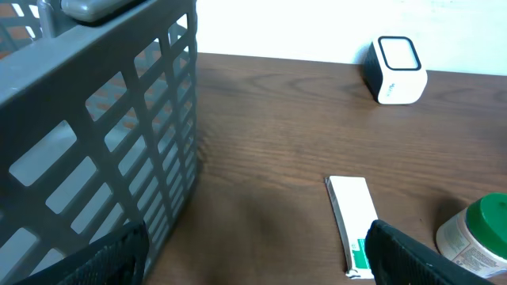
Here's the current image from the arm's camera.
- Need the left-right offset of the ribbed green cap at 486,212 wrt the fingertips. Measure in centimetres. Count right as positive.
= 23.3
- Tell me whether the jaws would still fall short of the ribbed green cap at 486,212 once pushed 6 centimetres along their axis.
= yes
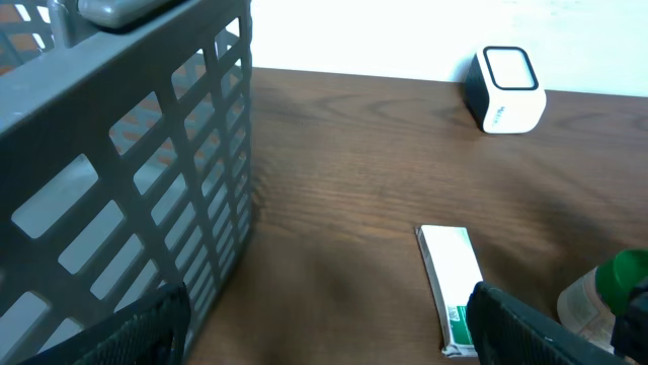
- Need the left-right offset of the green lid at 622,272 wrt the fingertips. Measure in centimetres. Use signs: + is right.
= 23.3
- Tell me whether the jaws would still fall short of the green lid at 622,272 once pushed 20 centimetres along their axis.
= no
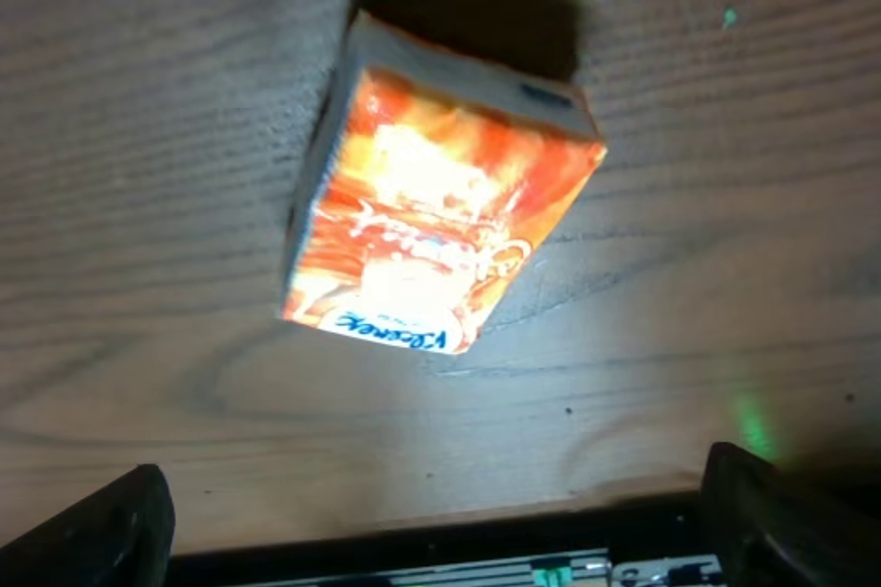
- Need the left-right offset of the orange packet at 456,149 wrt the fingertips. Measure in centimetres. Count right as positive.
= 0.6
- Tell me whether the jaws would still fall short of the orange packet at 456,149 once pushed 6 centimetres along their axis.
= no
